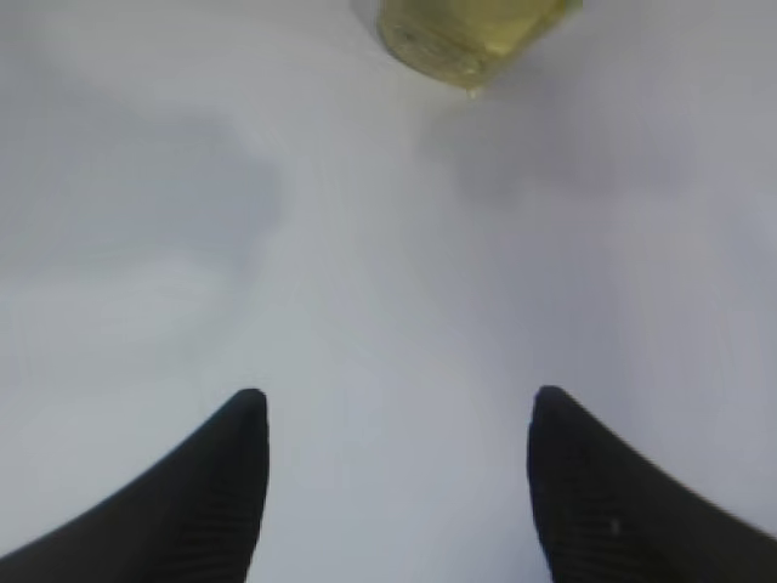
- Please tell me how far I should go up or down in the gripper frame to center on the bottle. Answer in a sentence.
- It's 72 millimetres up.
- Is the bottle left or right of the robot hand? Tell me briefly.
- Looks like right.
- After a 79 millimetres push forward along its pointing axis, is the end effector still shy of the bottle? Return a boolean.
- true
